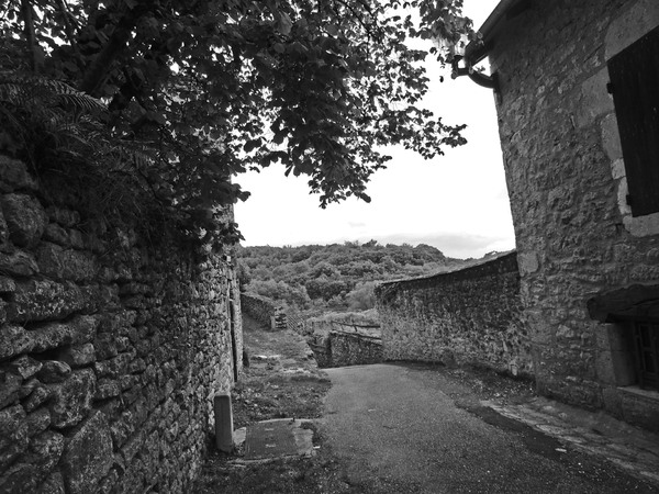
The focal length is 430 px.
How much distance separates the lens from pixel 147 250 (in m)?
3.46

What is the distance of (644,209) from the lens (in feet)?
14.5

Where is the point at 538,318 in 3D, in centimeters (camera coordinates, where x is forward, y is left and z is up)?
(632, -310, -107)

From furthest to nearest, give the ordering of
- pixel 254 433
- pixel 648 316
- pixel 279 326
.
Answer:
pixel 279 326 > pixel 254 433 > pixel 648 316

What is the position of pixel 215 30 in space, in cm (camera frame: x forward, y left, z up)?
(274, 73, 139)

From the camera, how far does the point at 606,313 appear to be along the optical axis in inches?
198

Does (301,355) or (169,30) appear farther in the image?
(301,355)

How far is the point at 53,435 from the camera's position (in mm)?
1843

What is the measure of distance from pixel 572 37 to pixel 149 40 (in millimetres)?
4951

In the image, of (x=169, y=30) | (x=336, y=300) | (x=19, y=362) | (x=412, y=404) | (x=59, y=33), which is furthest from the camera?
(x=336, y=300)

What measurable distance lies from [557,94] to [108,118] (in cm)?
549

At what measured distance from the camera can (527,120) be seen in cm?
630

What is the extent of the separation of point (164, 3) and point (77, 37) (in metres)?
0.78

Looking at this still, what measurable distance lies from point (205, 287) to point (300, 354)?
6756 millimetres

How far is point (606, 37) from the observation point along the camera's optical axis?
4.77 metres

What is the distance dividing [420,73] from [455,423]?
4.54m

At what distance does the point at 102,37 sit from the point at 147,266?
1.77 meters

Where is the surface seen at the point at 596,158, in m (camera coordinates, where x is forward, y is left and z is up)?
(5.07, -3.18, 1.05)

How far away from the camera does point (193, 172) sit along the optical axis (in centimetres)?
371

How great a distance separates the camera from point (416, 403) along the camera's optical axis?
7000 mm

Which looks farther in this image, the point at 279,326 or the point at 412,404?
the point at 279,326

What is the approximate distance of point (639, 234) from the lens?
14.9 feet

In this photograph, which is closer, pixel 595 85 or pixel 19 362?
pixel 19 362
